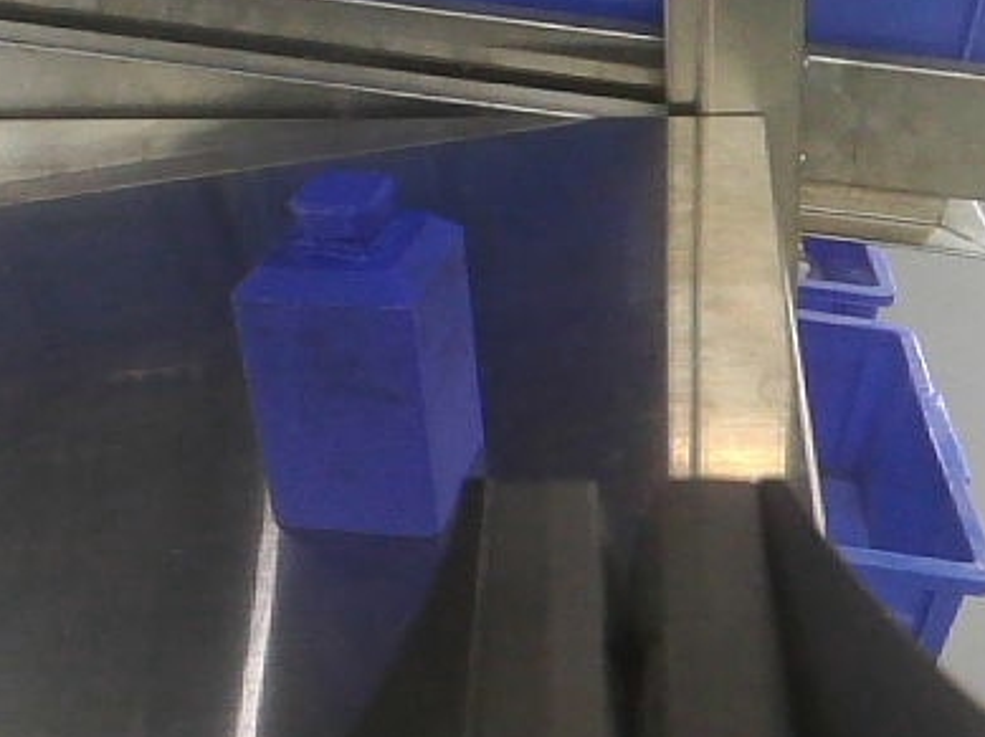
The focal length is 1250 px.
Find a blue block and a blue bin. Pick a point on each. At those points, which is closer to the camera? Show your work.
Blue block: at (355, 315), depth ≈ 29.6 cm
Blue bin: at (900, 517), depth ≈ 112.3 cm
Depths: 29.6 < 112.3
Closer to the camera: blue block
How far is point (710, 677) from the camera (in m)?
0.089
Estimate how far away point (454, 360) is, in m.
0.321
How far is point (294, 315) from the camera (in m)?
0.298
